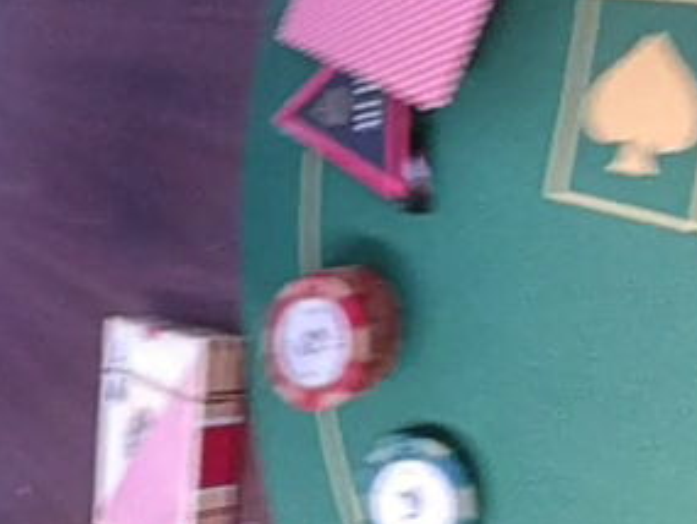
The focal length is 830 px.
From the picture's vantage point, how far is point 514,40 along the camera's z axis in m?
0.223

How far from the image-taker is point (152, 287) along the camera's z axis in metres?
0.346

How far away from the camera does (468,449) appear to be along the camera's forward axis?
0.229 meters

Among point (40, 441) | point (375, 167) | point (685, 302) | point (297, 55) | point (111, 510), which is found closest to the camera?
point (685, 302)

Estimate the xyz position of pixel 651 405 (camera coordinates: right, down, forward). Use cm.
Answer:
(7.5, 3.4, 19.2)

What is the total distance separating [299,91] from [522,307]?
0.114 m

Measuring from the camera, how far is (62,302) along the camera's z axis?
0.404 meters

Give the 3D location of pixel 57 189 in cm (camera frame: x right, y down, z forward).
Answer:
(-15.2, -3.8, 41.6)

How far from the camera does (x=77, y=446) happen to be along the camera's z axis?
1.277 feet

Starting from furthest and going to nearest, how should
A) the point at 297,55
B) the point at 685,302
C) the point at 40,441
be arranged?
the point at 40,441, the point at 297,55, the point at 685,302

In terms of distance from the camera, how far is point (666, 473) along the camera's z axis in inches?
7.41

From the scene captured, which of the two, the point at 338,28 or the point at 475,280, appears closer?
the point at 475,280

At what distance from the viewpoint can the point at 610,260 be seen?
0.202m

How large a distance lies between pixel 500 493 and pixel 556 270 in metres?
0.062

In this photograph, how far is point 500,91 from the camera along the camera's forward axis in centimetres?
22.7

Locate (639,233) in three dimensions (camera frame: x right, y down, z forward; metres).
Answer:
(0.072, -0.006, 0.197)

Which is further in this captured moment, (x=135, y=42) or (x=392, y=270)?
(x=135, y=42)

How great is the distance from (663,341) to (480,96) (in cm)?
8.6

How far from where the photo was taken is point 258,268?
29.5cm

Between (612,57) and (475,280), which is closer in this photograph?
(612,57)

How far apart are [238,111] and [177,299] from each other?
0.081 m

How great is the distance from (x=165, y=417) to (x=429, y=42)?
0.167 m
